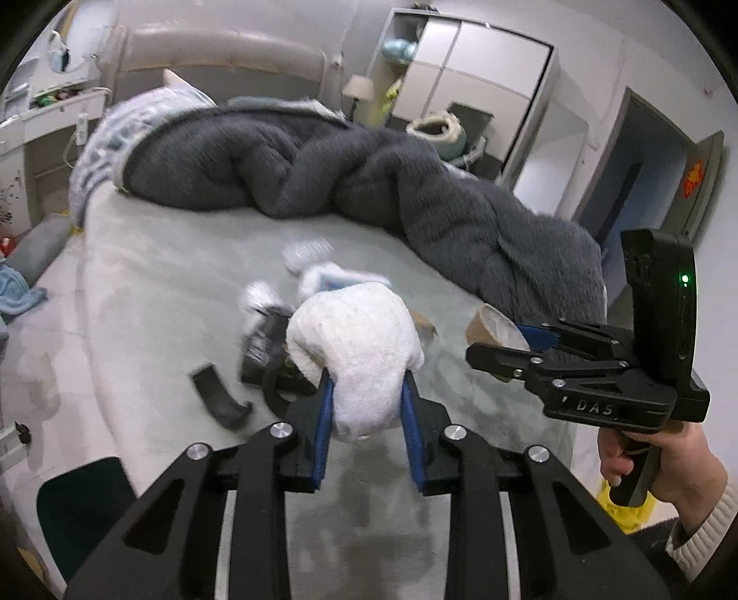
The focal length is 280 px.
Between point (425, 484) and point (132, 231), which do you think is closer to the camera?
point (425, 484)

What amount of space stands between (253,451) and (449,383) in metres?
0.209

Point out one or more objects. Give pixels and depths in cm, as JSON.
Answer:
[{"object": "white cloth wad", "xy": [355, 351], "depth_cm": 10.9}, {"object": "bed", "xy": [152, 285], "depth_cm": 22.5}]

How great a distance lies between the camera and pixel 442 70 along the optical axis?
164.1 centimetres

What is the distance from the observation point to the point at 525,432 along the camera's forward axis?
8.47 inches

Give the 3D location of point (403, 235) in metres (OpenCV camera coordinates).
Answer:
(0.066, -0.123, 0.486)

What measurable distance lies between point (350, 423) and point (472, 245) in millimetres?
349

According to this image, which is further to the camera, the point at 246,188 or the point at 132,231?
the point at 246,188

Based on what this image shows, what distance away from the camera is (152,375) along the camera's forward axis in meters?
0.164

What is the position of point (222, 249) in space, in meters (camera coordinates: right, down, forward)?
(-0.170, -0.066, 0.299)

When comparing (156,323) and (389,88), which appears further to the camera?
(389,88)

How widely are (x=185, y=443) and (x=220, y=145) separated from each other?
0.354 metres

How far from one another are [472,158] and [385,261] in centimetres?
169.6

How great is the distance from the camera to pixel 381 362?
0.361ft

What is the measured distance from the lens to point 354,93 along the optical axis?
1.886 metres

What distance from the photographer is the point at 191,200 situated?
1.093 ft

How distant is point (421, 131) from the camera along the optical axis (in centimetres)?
172.2

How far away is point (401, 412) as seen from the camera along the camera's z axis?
10.7cm
